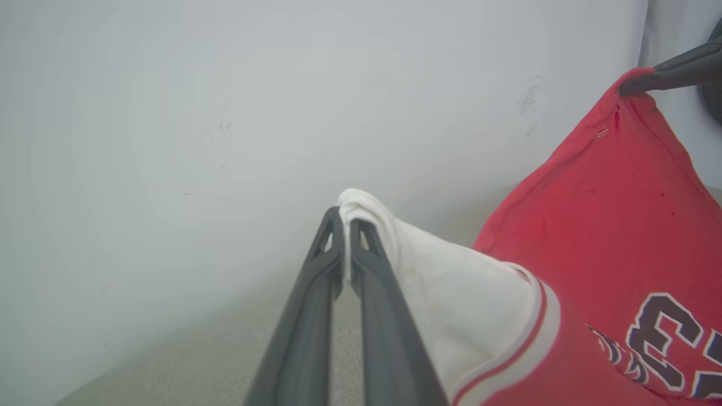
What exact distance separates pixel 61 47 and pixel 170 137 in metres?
0.188

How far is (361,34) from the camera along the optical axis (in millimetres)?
502

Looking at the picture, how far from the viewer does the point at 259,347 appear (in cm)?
34.4

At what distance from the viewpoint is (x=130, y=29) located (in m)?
0.394

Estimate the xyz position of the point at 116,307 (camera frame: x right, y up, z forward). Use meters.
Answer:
(-0.490, -0.227, 0.526)

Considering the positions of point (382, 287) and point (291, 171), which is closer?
point (382, 287)

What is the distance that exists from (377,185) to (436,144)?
0.168 metres

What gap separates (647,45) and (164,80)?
3.942 ft

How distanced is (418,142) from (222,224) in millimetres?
444

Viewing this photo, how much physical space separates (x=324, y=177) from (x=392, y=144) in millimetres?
163

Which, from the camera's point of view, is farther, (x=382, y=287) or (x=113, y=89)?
(x=113, y=89)

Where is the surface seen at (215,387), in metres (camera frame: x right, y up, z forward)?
(-0.167, -0.221, 0.305)

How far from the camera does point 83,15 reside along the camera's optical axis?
1.214ft

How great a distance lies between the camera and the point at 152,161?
46.2 cm

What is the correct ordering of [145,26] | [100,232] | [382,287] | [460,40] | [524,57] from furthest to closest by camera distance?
1. [524,57]
2. [460,40]
3. [100,232]
4. [145,26]
5. [382,287]

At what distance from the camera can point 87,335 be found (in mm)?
525

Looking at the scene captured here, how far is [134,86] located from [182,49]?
95mm

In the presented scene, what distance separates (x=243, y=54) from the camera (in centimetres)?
45.4

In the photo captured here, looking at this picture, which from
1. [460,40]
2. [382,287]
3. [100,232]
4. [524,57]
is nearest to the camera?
[382,287]

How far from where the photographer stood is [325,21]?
0.476m

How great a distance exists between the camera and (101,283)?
0.502 m

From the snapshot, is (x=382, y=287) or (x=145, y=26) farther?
(x=145, y=26)

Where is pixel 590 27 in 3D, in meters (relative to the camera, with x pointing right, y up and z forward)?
(0.571, 0.418, 0.662)
